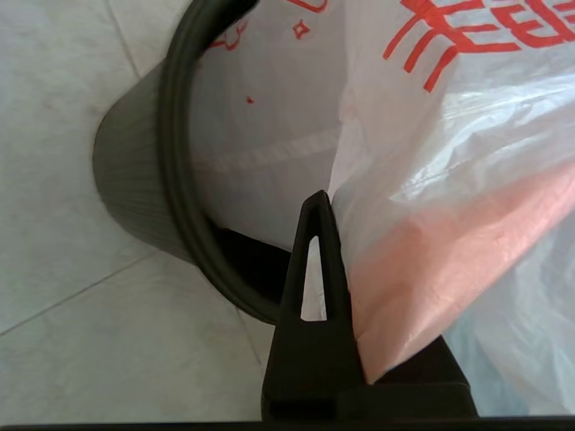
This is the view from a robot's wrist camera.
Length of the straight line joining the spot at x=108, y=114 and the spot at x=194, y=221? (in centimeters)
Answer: roughly 25.8 centimeters
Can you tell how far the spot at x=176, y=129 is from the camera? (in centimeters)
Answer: roughly 18.8 centimeters
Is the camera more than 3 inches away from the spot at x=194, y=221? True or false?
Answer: true
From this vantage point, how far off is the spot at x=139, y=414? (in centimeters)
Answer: roughly 45.0 centimeters
